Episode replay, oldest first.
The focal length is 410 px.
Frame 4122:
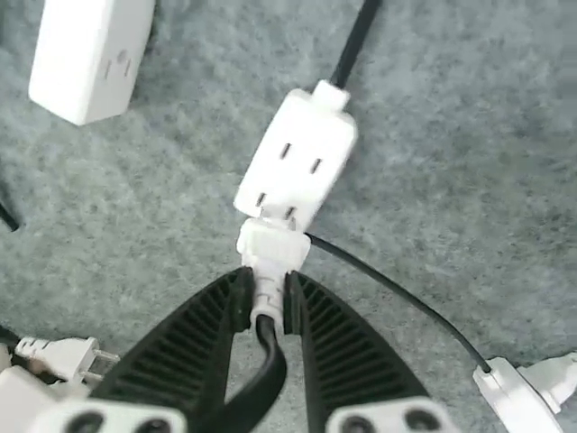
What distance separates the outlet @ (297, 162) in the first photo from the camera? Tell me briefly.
I'd say 15.4 centimeters.
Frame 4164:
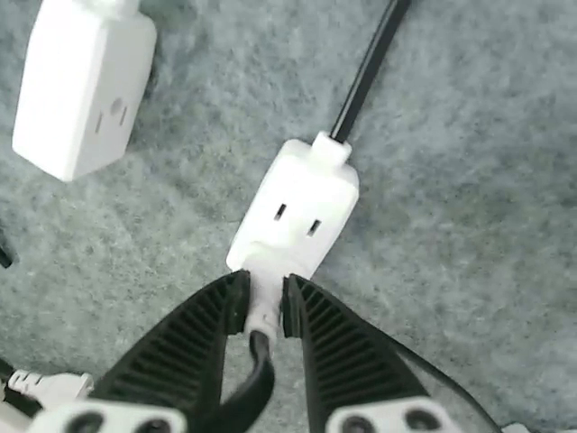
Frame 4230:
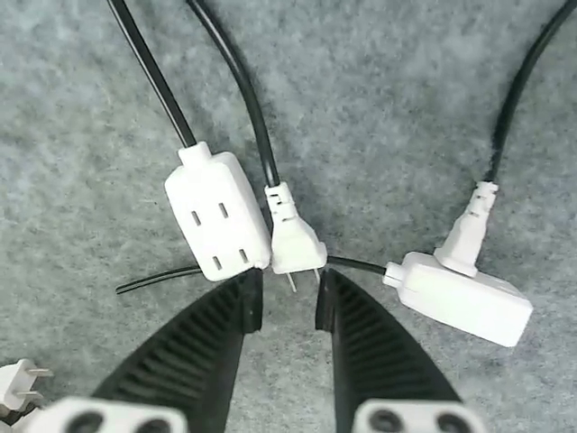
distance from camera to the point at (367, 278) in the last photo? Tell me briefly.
Looks like 20.1 centimeters.
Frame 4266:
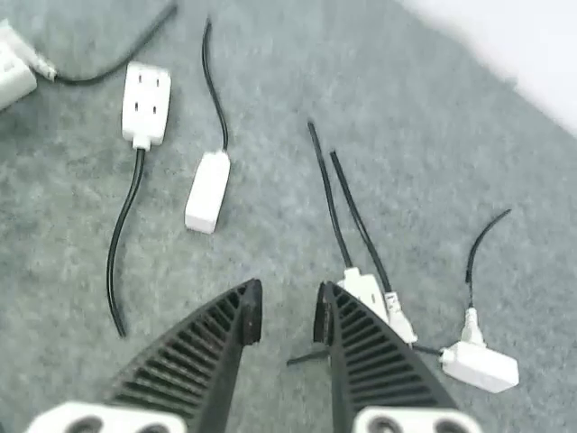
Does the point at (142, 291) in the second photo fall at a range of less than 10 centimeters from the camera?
nope
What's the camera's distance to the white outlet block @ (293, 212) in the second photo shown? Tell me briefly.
I'd say 13.5 centimeters.
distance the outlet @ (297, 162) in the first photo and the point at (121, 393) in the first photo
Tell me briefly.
Roughly 9.8 centimeters.
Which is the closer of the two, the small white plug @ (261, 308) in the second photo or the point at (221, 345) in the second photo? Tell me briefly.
It's the point at (221, 345) in the second photo.
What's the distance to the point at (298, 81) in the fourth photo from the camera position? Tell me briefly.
Somewhere near 37.2 centimeters.
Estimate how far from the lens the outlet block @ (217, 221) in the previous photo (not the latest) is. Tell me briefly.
Its depth is about 16.5 centimeters.
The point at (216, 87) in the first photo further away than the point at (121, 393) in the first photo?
yep
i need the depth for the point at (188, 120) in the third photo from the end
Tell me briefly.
Estimated at 13.5 centimeters.
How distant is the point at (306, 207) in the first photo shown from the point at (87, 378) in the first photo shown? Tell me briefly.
About 16.6 centimeters.
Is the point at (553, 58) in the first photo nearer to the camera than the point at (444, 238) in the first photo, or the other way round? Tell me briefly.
The point at (553, 58) in the first photo, it seems.
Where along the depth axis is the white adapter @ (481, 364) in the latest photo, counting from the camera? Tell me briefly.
31.3 centimeters or so.
